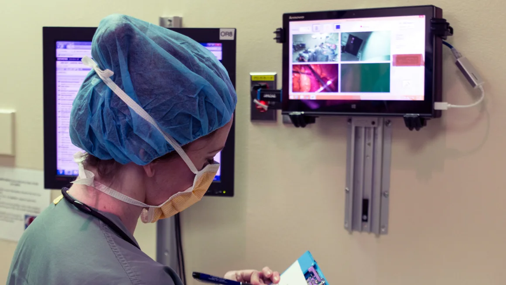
<question>Which object lies further away from the lens, the siemens monitor @ column 70, row 84 or the blue surgical cap @ column 152, row 87?
A) the siemens monitor
B) the blue surgical cap</question>
<answer>A</answer>
<question>width check, the blue surgical cap @ column 152, row 87 vs 10 cm: is it wider
A) No
B) Yes</question>
<answer>B</answer>
<question>is the siemens monitor @ column 70, row 84 over 90 cm wide
A) No
B) Yes</question>
<answer>A</answer>
